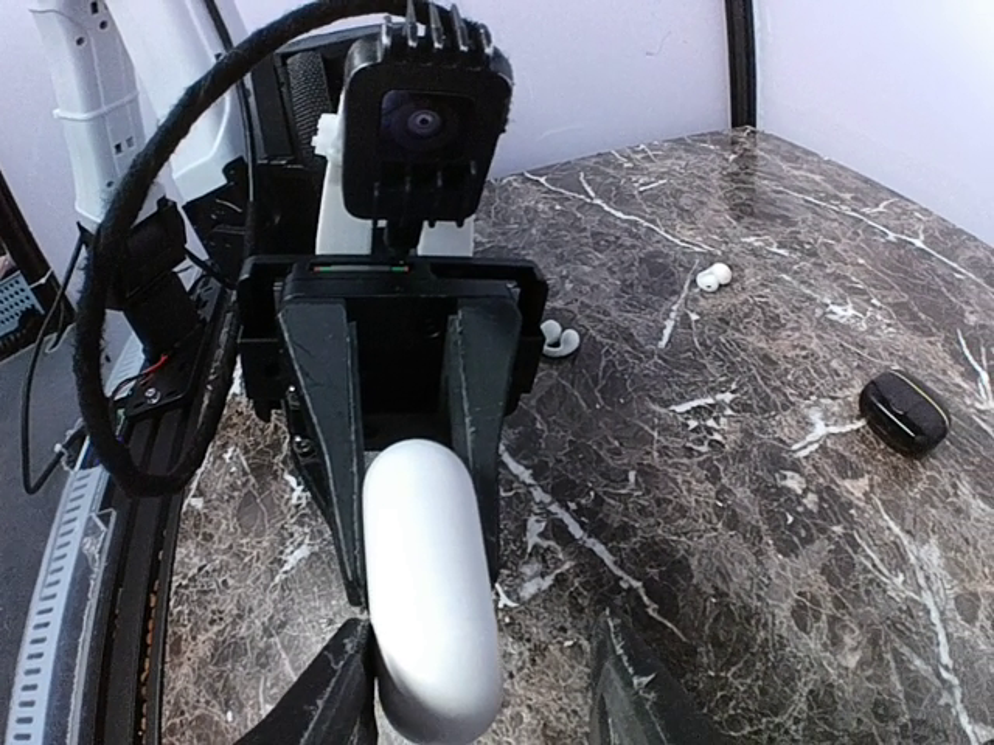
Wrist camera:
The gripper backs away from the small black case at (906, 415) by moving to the left.
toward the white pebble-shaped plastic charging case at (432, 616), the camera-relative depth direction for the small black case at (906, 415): closer
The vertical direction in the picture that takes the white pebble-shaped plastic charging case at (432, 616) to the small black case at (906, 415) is up.
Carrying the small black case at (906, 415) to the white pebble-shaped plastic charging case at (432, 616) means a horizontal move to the left in the frame.
